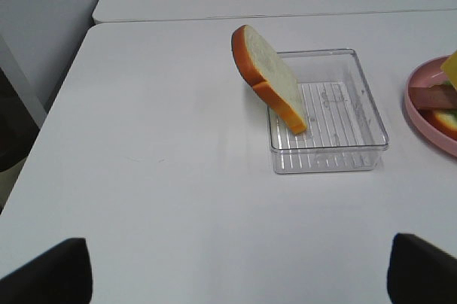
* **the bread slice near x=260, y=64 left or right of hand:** right
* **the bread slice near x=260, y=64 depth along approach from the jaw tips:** 34.6 cm
